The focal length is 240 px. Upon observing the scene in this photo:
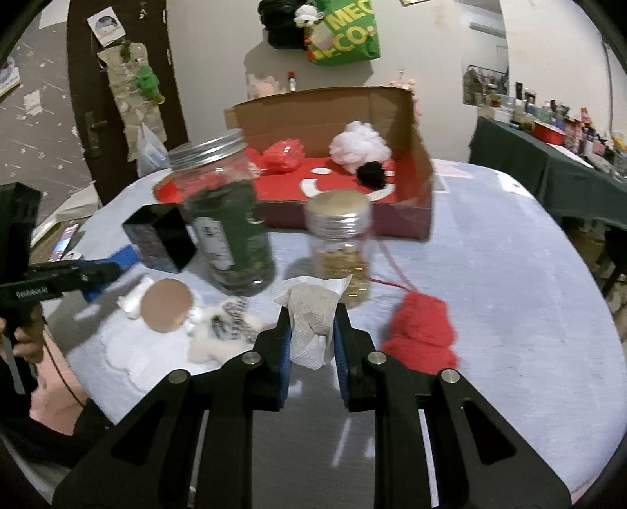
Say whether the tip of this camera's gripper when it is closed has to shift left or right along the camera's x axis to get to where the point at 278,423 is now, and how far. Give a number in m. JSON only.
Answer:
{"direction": "left", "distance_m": 0.020}

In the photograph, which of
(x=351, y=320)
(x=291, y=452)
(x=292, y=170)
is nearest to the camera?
(x=291, y=452)

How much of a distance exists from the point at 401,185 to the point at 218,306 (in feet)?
0.909

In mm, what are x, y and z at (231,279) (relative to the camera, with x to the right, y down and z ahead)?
(-64, 23, 185)

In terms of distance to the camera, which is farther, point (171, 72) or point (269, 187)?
point (171, 72)

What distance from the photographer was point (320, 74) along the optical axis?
40.66 inches

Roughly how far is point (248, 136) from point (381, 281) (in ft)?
1.422

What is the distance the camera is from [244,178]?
156 mm

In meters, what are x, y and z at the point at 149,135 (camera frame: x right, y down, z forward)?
(-0.893, -0.633, 1.003)

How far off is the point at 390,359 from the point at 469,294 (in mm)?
134

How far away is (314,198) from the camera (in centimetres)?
15.4

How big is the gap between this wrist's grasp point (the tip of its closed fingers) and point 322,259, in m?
0.041

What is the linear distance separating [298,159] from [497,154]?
93.1 cm

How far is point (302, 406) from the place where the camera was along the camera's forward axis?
120 millimetres

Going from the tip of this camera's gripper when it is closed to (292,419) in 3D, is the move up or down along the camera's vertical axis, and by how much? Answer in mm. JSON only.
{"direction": "down", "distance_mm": 61}

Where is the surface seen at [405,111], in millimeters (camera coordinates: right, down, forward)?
(165, -244, 351)

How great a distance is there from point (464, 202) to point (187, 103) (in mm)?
1755

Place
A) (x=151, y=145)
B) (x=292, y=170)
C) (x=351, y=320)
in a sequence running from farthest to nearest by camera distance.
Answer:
1. (x=151, y=145)
2. (x=292, y=170)
3. (x=351, y=320)

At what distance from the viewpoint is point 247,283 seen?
7.47 inches

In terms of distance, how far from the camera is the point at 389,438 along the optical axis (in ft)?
0.143

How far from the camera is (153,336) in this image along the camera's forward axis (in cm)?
16.7

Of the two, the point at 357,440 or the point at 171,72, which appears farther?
the point at 171,72

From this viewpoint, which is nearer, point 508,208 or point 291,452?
point 291,452

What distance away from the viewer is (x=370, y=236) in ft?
0.498

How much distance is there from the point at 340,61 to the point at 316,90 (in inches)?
30.57

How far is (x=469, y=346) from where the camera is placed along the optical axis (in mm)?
130

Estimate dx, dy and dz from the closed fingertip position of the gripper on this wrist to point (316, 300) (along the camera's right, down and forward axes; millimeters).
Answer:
(1, -14, -22)
